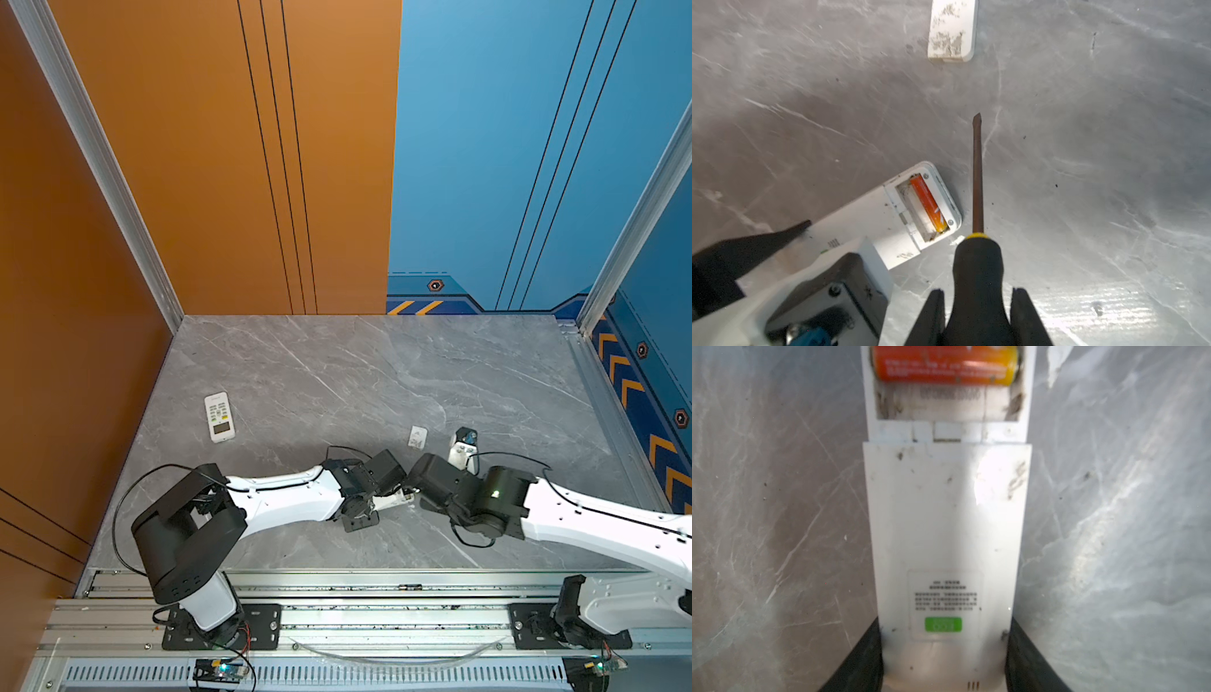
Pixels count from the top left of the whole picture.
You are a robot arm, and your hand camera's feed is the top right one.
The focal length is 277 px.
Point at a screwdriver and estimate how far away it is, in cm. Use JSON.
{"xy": [978, 184], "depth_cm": 13.5}
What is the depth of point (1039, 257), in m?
0.197
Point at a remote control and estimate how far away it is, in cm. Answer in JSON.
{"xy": [870, 222], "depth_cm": 20.6}
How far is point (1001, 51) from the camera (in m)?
0.220
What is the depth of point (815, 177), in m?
0.247
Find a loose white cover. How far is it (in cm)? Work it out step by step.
Location: (953, 24)
Edge pixels: (930, 21), (976, 26)
Size in pixels = √((976 − 930)² + (26 − 21)²) = 46 px
Real size ≈ 3.8 cm
Depth = focal length × real size ÷ size in pixels = 277 × 3.8 ÷ 46 = 22.9 cm
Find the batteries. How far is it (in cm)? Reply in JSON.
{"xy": [930, 207], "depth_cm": 20.0}
